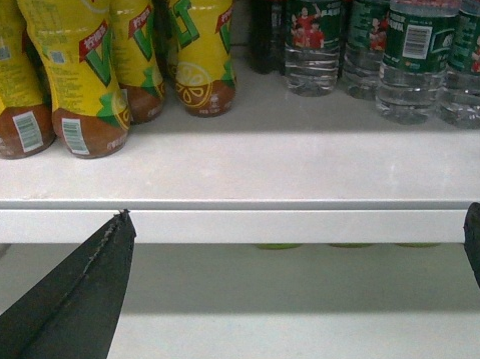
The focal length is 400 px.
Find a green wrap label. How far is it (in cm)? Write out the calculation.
Position in the image: (419, 40)
Endpoints: (386, 38), (450, 46)
Size in pixels = √((450 − 386)² + (46 − 38)²) = 64 px
Physical size ≈ 6.0 cm
Distance from the camera = focal length × physical size / size in pixels = 400 × 6.0 / 64 = 37.5 cm
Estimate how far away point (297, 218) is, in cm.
32.1
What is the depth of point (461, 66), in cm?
39.9
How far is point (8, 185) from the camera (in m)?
0.337
